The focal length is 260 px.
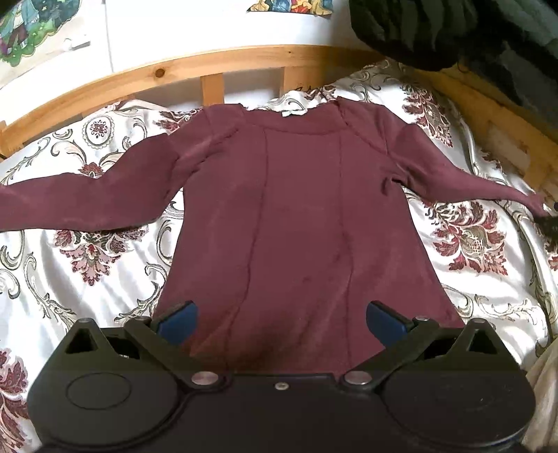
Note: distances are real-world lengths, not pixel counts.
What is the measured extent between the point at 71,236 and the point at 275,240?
0.841 ft

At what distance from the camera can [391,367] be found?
0.205ft

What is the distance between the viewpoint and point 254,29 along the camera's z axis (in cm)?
45.8

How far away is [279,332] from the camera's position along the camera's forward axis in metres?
0.228

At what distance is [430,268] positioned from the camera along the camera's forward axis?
0.300 metres

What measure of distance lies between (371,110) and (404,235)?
291 mm

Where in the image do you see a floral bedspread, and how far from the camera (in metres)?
(87, 261), 0.232 metres

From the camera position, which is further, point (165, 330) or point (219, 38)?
point (219, 38)

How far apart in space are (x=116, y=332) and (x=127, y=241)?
0.228 meters

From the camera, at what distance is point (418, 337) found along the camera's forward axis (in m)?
0.079

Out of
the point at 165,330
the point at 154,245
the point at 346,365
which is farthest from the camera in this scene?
the point at 154,245

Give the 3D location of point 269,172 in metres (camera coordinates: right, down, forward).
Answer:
(-0.024, -0.104, 0.385)

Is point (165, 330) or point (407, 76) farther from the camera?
point (407, 76)

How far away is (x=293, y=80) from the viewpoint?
0.538 metres

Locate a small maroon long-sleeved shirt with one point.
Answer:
(293, 194)

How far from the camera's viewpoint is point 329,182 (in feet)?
1.253

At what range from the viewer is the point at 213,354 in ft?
0.687

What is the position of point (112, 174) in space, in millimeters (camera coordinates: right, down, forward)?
(-242, -95, 300)

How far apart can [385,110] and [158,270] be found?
19.40 inches
